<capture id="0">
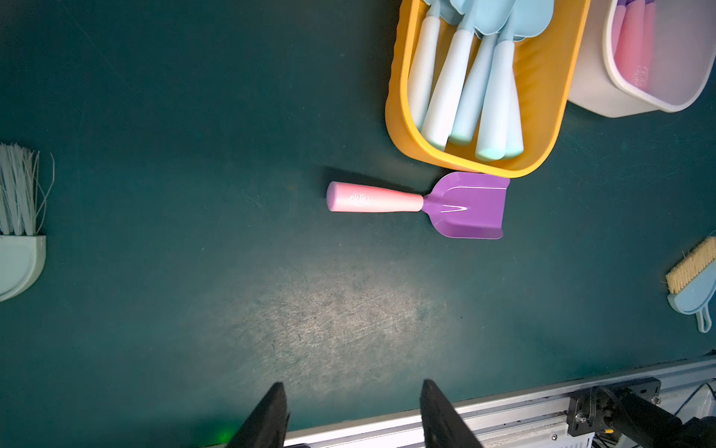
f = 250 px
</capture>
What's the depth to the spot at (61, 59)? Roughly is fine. 19 centimetres
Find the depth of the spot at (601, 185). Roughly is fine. 35 centimetres
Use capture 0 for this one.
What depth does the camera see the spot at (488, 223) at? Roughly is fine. 29 centimetres
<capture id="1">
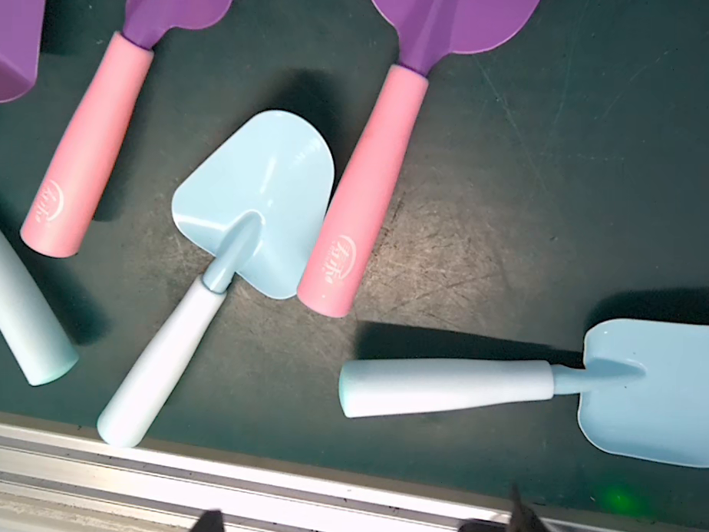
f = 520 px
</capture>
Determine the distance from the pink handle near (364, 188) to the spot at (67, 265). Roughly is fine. 18 centimetres
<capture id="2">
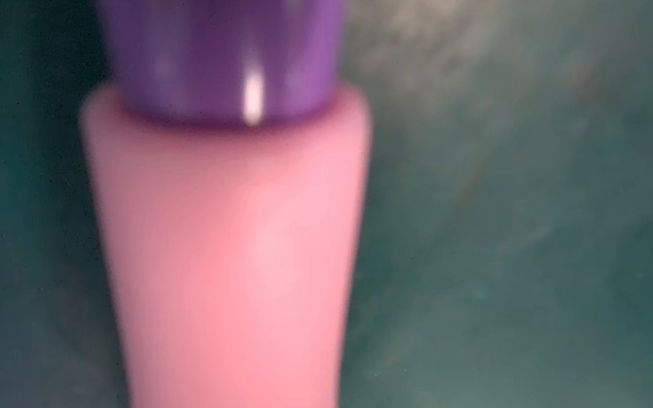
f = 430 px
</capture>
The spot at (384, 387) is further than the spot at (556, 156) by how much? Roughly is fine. 3 centimetres
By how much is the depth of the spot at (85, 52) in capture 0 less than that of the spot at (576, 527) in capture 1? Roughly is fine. 10 centimetres
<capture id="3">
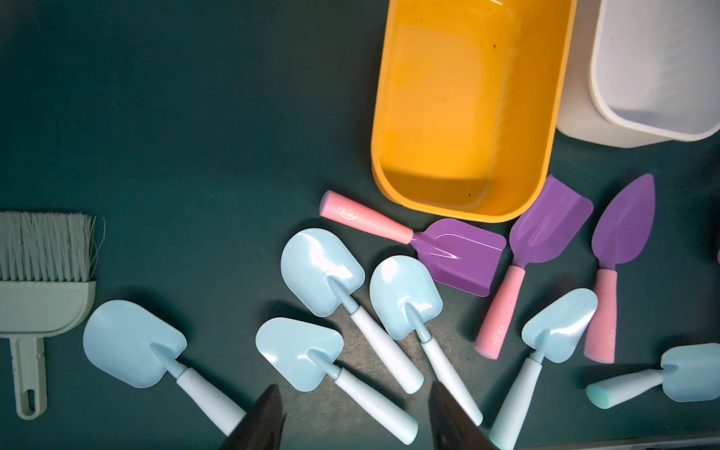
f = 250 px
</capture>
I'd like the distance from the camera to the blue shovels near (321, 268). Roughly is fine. 27 centimetres
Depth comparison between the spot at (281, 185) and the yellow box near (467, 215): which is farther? the spot at (281, 185)
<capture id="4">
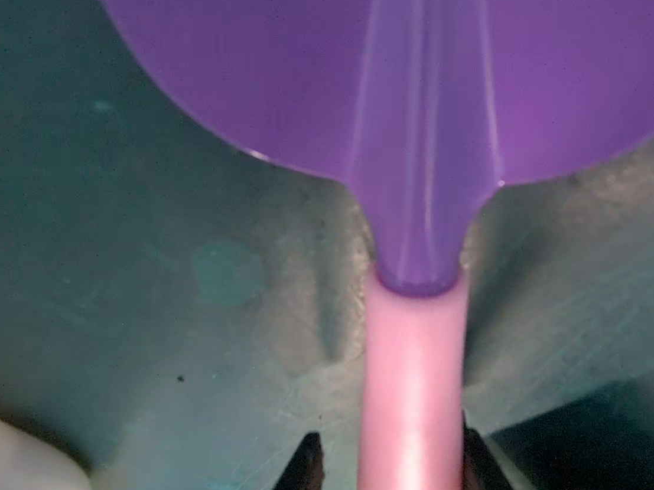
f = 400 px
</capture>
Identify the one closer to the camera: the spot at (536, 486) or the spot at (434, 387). the spot at (434, 387)
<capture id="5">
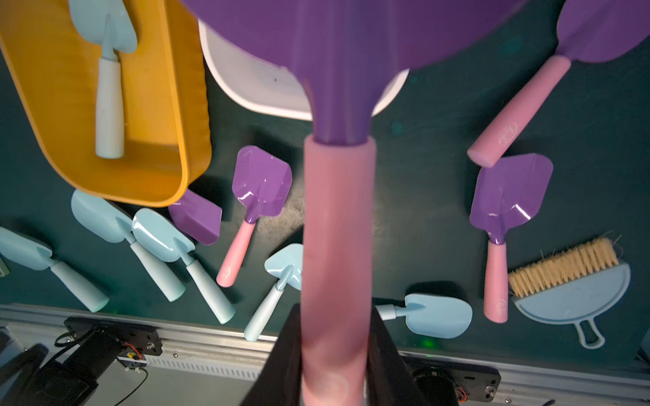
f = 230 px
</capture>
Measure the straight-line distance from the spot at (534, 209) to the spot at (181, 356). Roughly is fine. 63 centimetres
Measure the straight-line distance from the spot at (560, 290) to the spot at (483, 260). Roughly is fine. 10 centimetres
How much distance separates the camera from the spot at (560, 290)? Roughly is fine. 28 centimetres
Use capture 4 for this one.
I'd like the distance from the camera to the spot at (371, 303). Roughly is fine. 7 centimetres
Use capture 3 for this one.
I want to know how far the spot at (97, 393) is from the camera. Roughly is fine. 26 centimetres
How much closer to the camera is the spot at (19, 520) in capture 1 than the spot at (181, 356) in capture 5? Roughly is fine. 9 centimetres
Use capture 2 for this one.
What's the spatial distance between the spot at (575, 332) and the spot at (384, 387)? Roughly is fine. 3 centimetres
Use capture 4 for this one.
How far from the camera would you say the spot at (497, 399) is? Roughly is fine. 10 centimetres
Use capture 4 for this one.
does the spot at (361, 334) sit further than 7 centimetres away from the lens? yes
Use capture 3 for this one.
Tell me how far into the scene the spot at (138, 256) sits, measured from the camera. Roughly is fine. 26 centimetres
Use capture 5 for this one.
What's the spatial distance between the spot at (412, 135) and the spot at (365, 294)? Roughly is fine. 21 centimetres
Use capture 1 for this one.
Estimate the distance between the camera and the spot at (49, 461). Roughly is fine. 34 centimetres
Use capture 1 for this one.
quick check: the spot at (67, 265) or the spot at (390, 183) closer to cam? the spot at (390, 183)
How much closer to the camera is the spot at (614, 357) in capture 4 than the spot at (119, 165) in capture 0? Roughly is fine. 13 centimetres
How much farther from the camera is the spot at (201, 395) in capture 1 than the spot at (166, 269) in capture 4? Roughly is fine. 21 centimetres
